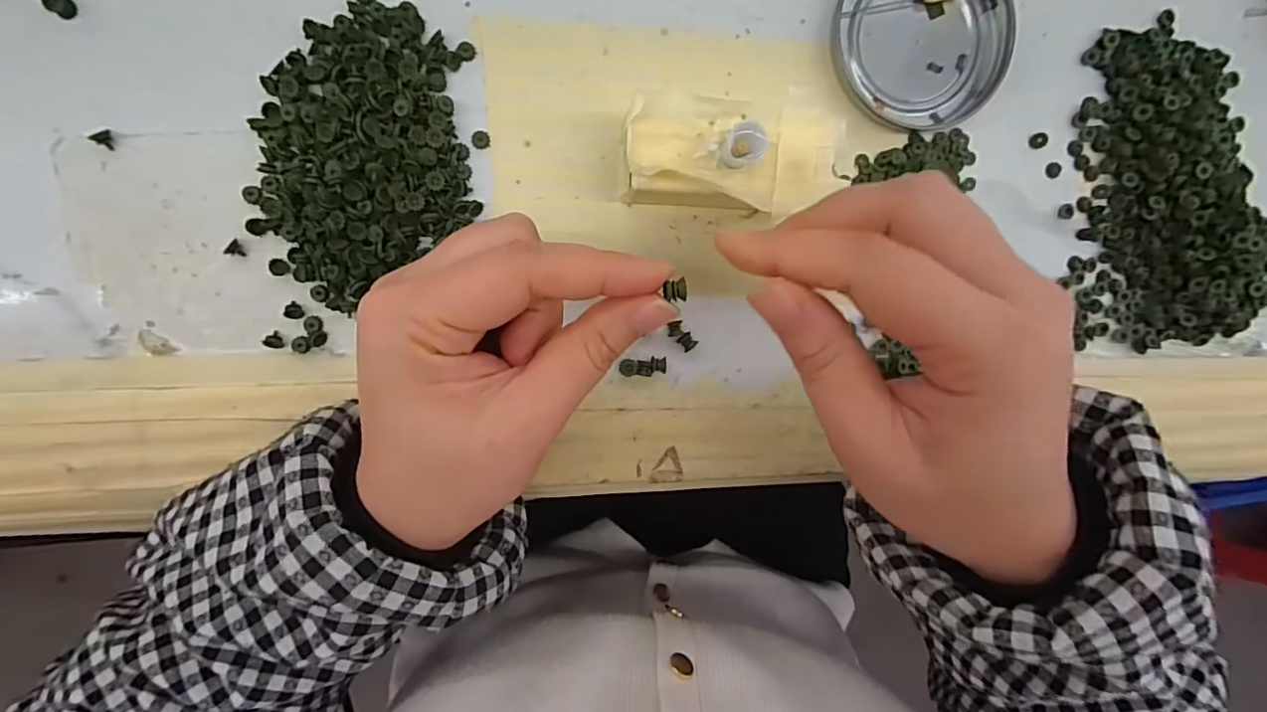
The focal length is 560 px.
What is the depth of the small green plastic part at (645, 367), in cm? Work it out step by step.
Opposite edges: (617, 367), (667, 367)
Real size ~ 2.2 cm
Size in the image = 667 - 617 = 50 px
Depth = focal length * real size / size in the image = 560 * 2.2 / 50 = 24.6 cm
